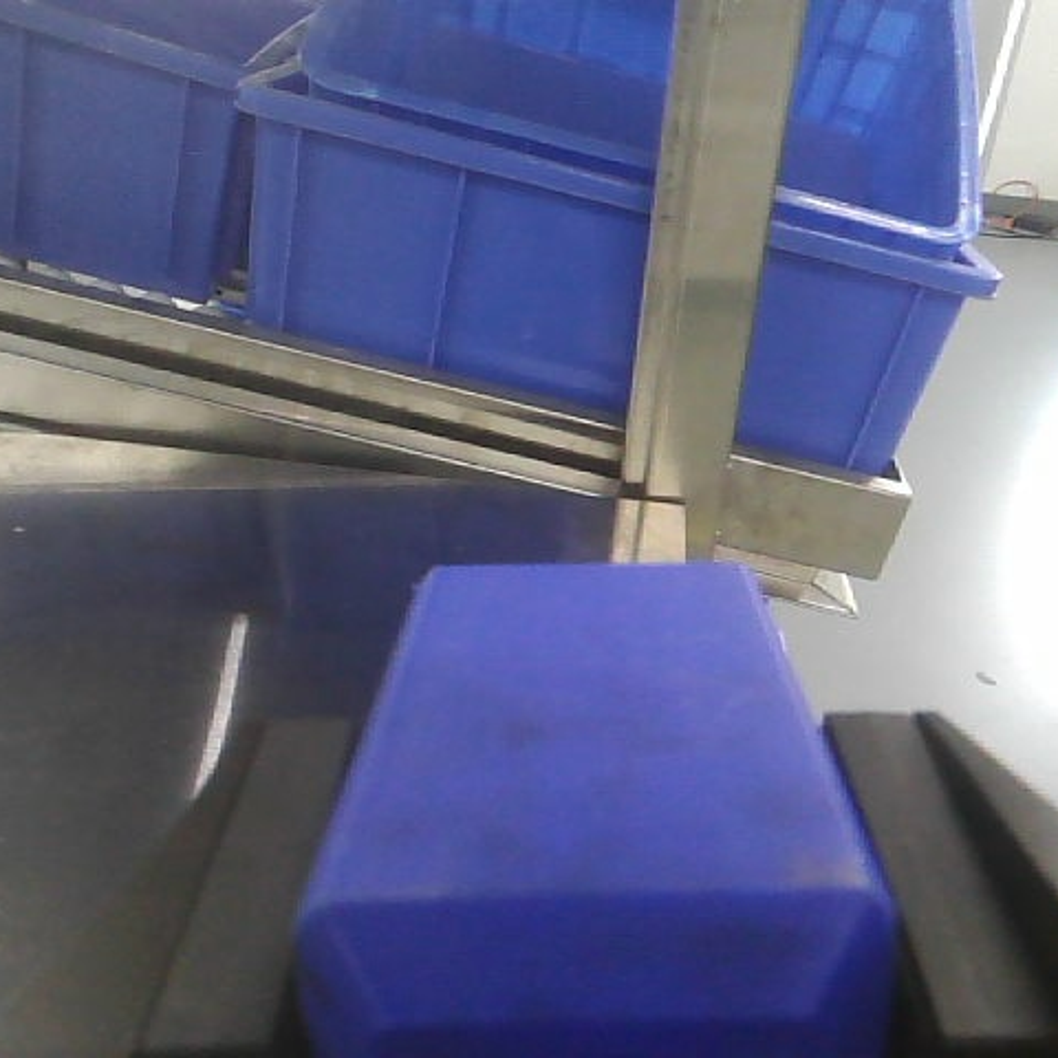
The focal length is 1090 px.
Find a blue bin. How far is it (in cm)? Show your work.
Position in the image: (598, 847)
Edge pixels: (336, 811), (856, 811)
Size in the image = 856 − 336 = 520 px
Physical size ≈ 4.0 cm
Distance = focal length × physical size / size in the image = 1090 × 4.0 / 520 = 8.4 cm
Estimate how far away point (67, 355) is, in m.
0.676
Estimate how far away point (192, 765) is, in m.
0.429
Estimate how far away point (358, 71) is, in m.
0.719
